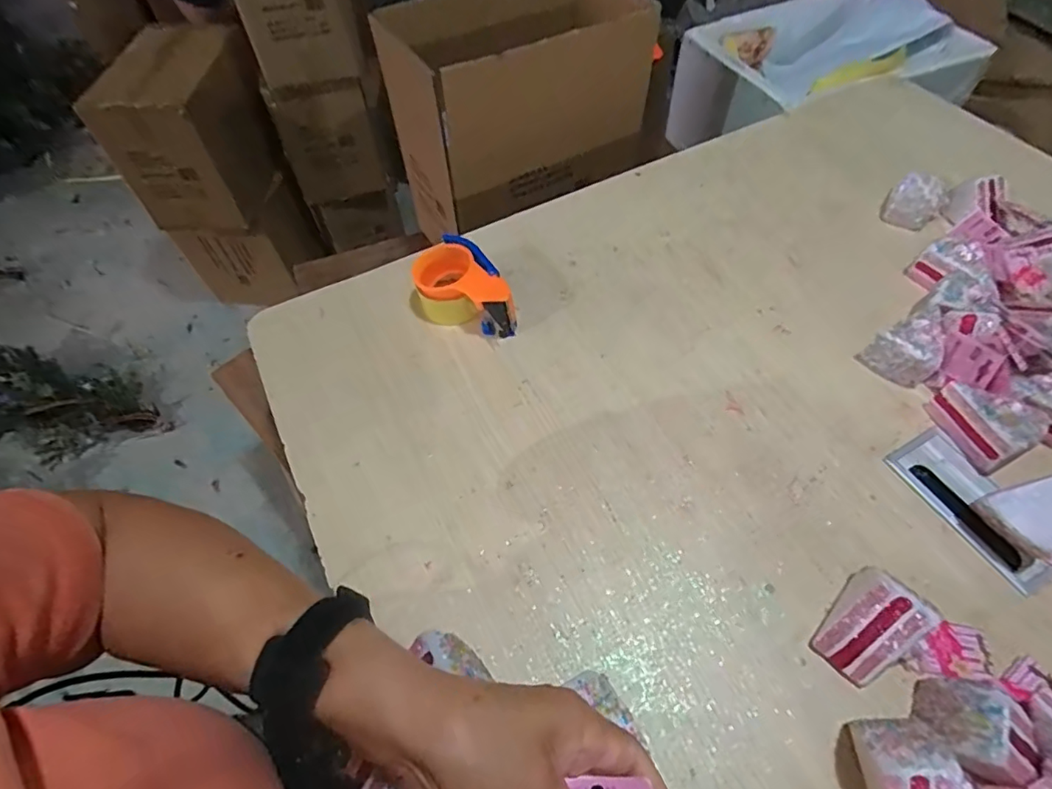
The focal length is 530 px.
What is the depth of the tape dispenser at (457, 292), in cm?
64.4
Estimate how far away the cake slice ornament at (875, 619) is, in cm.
44.0
